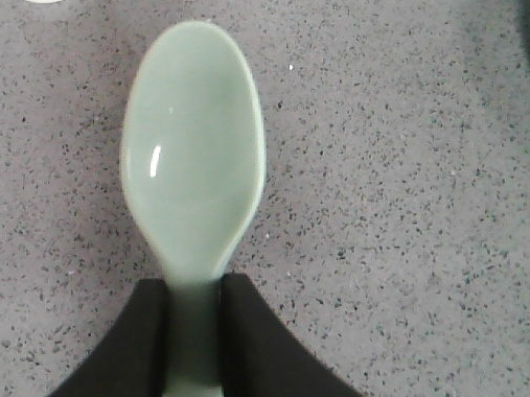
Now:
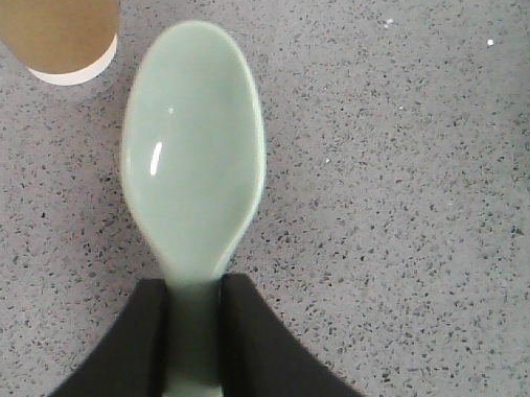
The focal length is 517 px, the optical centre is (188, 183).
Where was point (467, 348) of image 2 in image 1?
[417, 228]
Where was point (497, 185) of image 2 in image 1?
[447, 85]
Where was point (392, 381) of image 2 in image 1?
[346, 257]
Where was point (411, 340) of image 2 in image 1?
[364, 221]
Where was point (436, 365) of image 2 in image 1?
[387, 242]
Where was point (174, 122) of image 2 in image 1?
moved
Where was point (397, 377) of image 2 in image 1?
[351, 253]
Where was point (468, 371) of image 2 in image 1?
[417, 247]
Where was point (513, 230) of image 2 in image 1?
[462, 124]
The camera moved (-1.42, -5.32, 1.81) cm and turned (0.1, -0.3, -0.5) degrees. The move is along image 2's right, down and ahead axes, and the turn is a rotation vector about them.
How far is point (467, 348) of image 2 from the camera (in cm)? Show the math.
Same point in image 1: (417, 228)
Lens distortion: small
Corrected for the turn = (417, 228) rotated by (-0.1, 0.3, 0.5) degrees = (420, 231)
Parallax in y = 231 - 348 = -117 px
Pixels from centre = 231 - 183 = 48 px
Depth = (focal length · move down - pixels from centre · move ahead) / parallax = (517 · (-5.32) - 48 · 1.81) / (-117) = (-2750.44 - 86.88) / (-117) = -2837.32 / (-117) = 24.3 cm
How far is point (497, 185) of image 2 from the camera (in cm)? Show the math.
Same point in image 1: (447, 85)
Lens distortion: small
Corrected for the turn = (447, 85) rotated by (-0.1, 0.3, 0.5) degrees = (451, 88)
Parallax in y = 88 - 185 = -97 px
Pixels from centre = 88 - 183 = -95 px
Depth = (focal length · move down - pixels from centre · move ahead) / parallax = (517 · (-5.32) - (-95) · 1.81) / (-97) = (-2750.44 - (-171.95)) / (-97) = -2578.49 / (-97) = 26.6 cm
